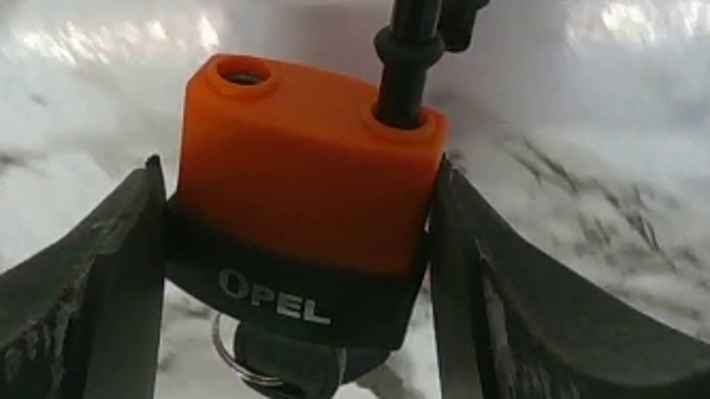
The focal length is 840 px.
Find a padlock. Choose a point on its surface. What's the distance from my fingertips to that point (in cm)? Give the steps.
Where the fingertips would meet: pixel (301, 188), depth ≈ 14.9 cm
Padlock: pixel (310, 167), depth ≈ 12.9 cm
Ahead = object depth - fingertip depth = 12.9 - 14.9 = -2.0 cm
Right of the fingertips ≈ 0.2 cm
Down from the fingertips ≈ -0.6 cm
Distance = sqrt(ahead^2 + right^2 + down^2) = sqrt((-2.0)^2 + 0.2^2 + (-0.6)^2) = 2.1 cm
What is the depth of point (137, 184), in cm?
13.4
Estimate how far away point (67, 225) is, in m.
0.193
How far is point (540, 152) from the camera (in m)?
0.167
